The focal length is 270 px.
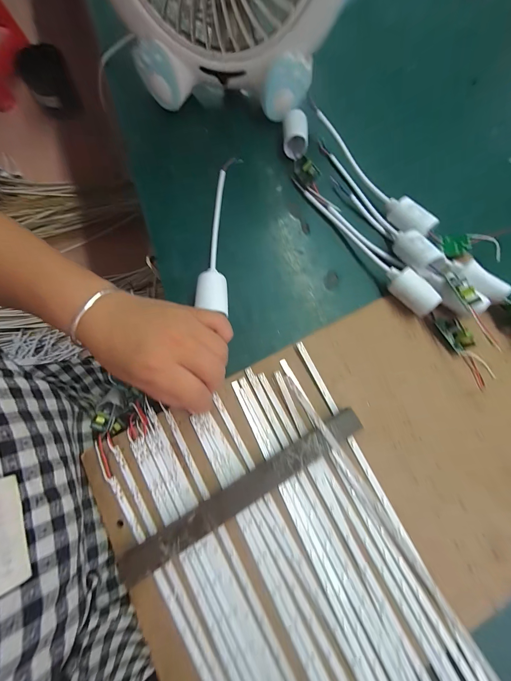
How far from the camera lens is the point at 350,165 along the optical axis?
0.31 meters

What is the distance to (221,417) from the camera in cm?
24.8

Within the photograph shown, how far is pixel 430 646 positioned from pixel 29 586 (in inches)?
11.07

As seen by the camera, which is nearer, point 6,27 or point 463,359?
point 463,359

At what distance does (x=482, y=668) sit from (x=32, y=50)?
2283 mm

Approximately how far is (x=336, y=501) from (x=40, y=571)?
20.8cm

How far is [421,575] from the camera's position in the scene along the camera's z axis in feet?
0.71

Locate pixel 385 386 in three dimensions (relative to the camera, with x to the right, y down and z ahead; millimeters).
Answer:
(123, 43, 260)

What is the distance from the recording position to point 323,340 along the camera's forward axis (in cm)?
26.8

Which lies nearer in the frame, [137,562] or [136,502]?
[137,562]

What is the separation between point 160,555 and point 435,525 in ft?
0.73

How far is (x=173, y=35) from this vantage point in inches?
11.09

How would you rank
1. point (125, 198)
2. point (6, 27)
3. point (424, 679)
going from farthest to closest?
1. point (6, 27)
2. point (125, 198)
3. point (424, 679)

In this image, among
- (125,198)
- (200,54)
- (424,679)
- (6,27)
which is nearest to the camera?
(424,679)

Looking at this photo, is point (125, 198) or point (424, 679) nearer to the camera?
point (424, 679)

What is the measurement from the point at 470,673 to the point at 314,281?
336mm

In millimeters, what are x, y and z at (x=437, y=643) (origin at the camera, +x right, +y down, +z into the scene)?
(139, 231, 210)

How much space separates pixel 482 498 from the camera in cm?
23.8

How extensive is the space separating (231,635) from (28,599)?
0.15 m

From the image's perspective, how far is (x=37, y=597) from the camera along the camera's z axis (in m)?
0.15

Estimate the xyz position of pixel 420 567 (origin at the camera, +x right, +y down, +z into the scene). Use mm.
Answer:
(130, 180, 218)

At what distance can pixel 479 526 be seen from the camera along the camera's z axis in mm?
233

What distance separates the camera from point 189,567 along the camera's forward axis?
21.8cm
